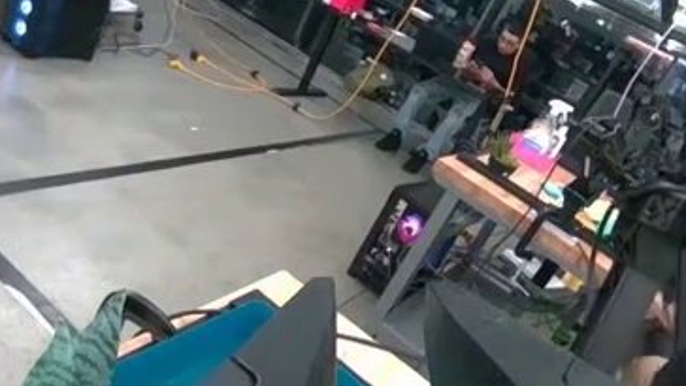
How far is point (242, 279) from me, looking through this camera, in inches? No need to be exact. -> I'd say 95in.
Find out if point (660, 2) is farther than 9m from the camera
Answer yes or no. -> No.
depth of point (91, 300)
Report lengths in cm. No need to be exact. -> Approximately 194cm.
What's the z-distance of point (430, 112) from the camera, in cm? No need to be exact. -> Approximately 449cm.
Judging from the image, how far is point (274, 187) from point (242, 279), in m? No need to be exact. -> It comes to 0.94m.
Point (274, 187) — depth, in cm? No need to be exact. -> Maybe 327cm.
